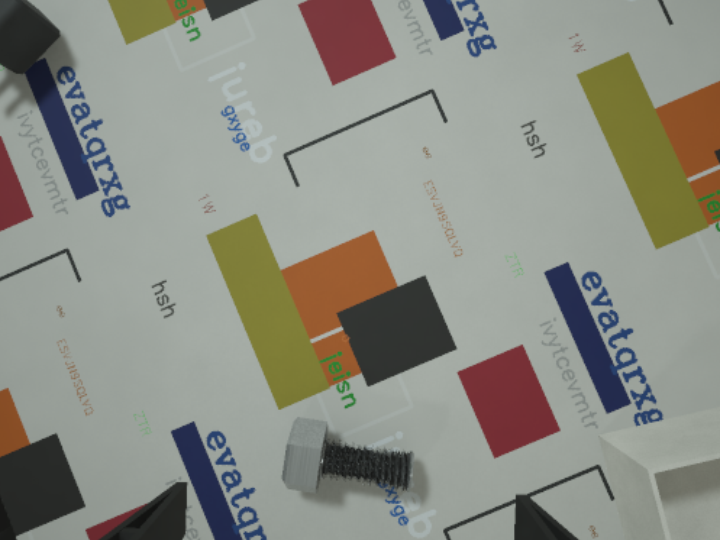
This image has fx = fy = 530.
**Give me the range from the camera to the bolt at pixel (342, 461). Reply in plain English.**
The range from the camera to the bolt at pixel (342, 461) is 25.7 cm.

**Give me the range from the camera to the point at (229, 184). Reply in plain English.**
The range from the camera to the point at (229, 184) is 28.4 cm.

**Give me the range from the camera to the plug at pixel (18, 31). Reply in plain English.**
The range from the camera to the plug at pixel (18, 31) is 26.5 cm.

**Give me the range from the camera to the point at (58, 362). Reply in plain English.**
The range from the camera to the point at (58, 362) is 28.6 cm.

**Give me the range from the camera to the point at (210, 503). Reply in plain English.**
The range from the camera to the point at (210, 503) is 28.0 cm.

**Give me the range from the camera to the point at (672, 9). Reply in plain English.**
The range from the camera to the point at (672, 9) is 27.7 cm.

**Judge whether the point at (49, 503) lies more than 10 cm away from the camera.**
Yes.

